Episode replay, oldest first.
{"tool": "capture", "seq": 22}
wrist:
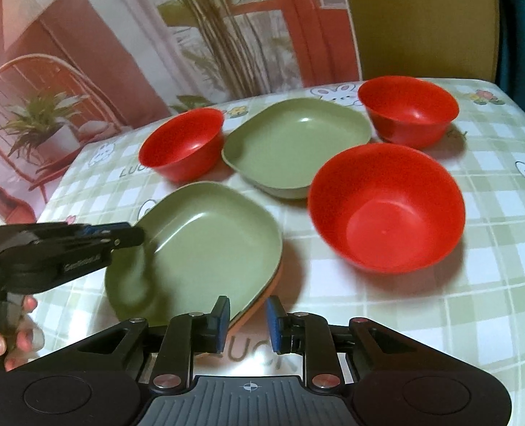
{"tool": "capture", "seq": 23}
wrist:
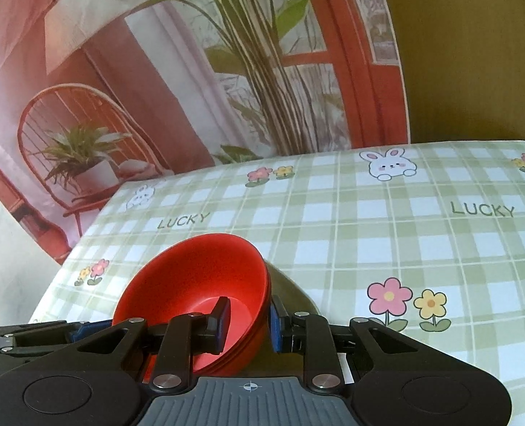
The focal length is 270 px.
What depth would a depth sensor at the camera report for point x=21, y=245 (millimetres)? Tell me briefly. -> Depth: 784 millimetres.
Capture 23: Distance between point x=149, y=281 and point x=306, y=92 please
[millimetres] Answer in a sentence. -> It comes to 375 millimetres.
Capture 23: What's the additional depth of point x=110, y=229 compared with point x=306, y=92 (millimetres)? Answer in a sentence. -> The gap is 68 millimetres.
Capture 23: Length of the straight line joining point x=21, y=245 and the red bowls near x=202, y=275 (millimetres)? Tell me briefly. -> Estimated: 1096 millimetres.
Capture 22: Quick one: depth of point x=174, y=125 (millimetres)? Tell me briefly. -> Estimated at 362 millimetres.
